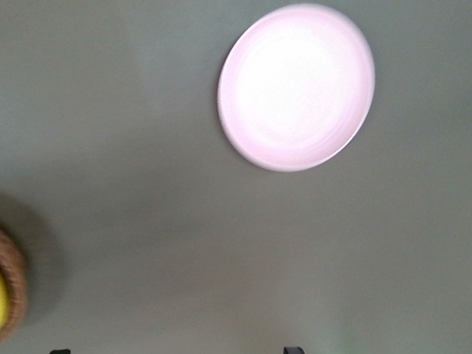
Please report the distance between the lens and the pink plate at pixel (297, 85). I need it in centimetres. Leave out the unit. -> 46.9
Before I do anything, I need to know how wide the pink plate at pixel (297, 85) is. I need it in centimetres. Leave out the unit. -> 20.7
